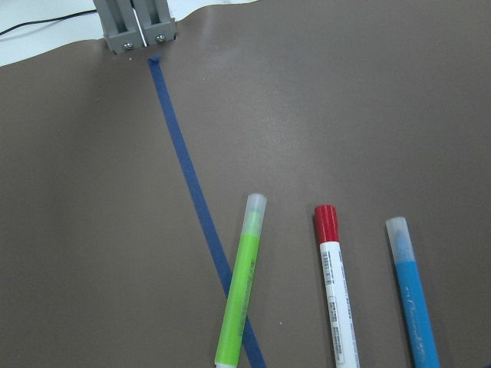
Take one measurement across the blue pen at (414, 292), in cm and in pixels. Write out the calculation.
Actual size ≈ 1.5 cm
Edges: (401, 295), (422, 291)
Apparent size = √((422 − 401)² + (295 − 291)²) = 21 px
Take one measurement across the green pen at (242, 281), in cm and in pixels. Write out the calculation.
Actual size ≈ 1.5 cm
Edges: (232, 279), (251, 283)
Apparent size = √((251 − 232)² + (283 − 279)²) = 19 px
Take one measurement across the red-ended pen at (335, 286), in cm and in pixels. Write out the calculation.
Actual size ≈ 1.5 cm
Edges: (325, 288), (346, 285)
Apparent size = √((346 − 325)² + (288 − 285)²) = 21 px
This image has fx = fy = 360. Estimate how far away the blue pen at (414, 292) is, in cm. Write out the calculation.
Depth = focal length × actual size / apparent size = 360 × 1.5 / 21 = 25.7 cm
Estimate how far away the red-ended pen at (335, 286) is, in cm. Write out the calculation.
Depth = focal length × actual size / apparent size = 360 × 1.5 / 21 = 25.7 cm
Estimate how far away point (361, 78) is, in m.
0.355
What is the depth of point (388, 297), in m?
0.269
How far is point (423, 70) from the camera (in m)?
0.360
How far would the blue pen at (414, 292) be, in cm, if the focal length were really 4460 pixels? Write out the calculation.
Depth = focal length × actual size / apparent size = 4460 × 1.5 / 21 = 318.6 cm
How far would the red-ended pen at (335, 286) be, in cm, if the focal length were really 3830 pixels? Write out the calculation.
Depth = focal length × actual size / apparent size = 3830 × 1.5 / 21 = 273.6 cm
